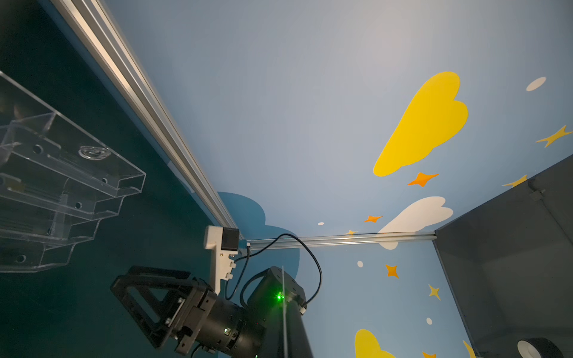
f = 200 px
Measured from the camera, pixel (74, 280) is 0.245 meters away.
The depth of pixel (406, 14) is 0.239 meters.
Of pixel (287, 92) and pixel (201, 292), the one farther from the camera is pixel (287, 92).
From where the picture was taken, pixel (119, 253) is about 0.313 meters away.
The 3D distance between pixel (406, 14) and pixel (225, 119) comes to 0.287 meters.
